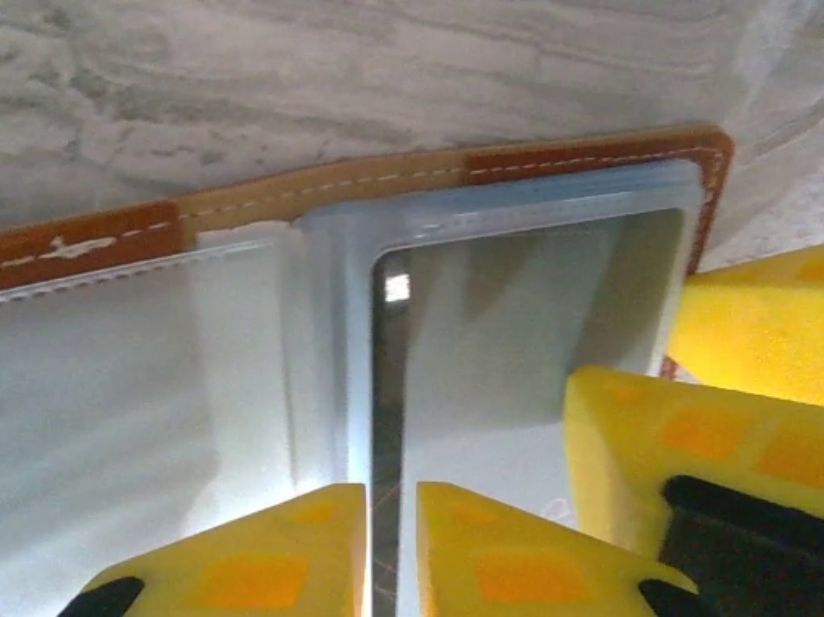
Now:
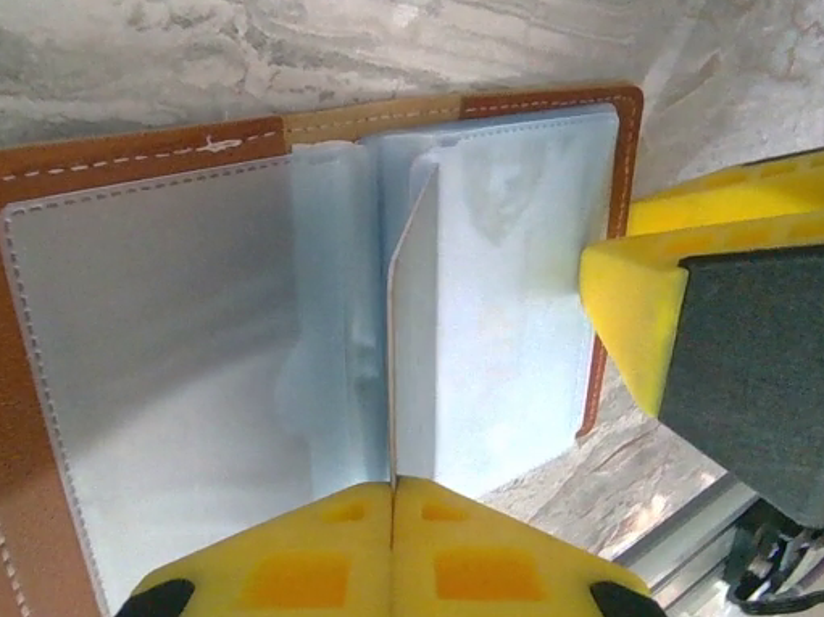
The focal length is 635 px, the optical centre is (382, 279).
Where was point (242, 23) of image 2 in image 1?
[66, 64]
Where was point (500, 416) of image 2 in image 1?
hidden
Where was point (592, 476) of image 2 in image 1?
hidden
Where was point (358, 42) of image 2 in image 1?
[260, 85]
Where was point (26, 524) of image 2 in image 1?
out of view
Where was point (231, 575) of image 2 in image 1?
on the gripper
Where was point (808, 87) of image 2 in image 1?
out of view
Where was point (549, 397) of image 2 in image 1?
hidden
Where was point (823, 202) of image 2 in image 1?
out of view
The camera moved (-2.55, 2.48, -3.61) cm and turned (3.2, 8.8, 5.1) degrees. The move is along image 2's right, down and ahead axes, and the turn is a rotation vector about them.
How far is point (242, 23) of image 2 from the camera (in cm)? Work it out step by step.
Same point in image 1: (66, 64)
Lens distortion: small
With the camera's turn undone = (66, 64) rotated by (-3.2, -8.8, -5.1) degrees = (-78, 120)
Parallax in x = -78 − 242 = -320 px
Pixels from centre = -78 − 382 = -460 px
Depth = (focal length × move right − pixels from centre × move ahead) / parallax = (635 × (-2.55) − (-460) × (-3.61)) / (-320) = (-1619.25 − 1660.6) / (-320) = -3279.85 / (-320) = 10.2 cm
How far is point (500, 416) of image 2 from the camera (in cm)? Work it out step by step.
Same point in image 1: hidden, so can't triangulate
Depth by eye ≈ 15.8 cm
